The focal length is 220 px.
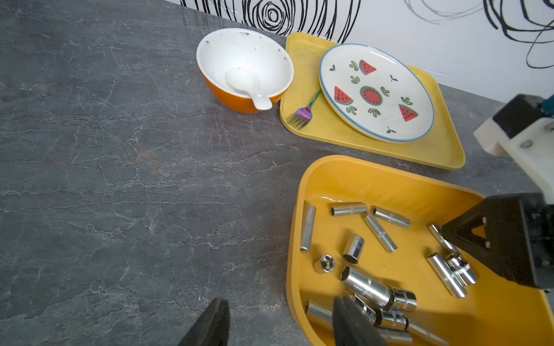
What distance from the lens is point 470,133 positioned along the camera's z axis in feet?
1.33

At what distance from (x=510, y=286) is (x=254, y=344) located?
265mm

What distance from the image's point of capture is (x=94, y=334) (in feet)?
0.55

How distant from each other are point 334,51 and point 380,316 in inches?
14.93

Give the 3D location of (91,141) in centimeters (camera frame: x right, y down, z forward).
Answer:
(-20.2, -3.2, 24.1)

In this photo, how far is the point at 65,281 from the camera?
179 mm

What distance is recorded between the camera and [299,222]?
6.99 inches

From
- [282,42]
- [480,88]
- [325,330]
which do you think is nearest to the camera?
[325,330]

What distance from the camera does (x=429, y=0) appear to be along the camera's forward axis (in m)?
0.39

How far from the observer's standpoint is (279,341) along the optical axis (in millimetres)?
189

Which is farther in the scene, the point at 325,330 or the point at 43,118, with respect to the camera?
the point at 43,118

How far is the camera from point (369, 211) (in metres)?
0.27

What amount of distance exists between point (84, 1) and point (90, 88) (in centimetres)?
17.3

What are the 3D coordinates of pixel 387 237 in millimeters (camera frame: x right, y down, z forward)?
(129, 71, 248)

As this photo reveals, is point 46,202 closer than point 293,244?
No

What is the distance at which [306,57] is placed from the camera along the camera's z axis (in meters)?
0.39

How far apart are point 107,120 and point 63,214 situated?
10.8 centimetres

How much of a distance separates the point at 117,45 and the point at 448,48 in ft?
1.90

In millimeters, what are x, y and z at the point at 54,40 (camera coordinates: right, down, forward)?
(-289, -161, 295)

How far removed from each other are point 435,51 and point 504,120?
1.063 feet

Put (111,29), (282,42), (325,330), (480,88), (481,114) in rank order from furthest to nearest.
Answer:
(480,88)
(481,114)
(282,42)
(111,29)
(325,330)

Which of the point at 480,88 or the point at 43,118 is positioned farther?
the point at 480,88

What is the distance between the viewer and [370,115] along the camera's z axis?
34.5cm
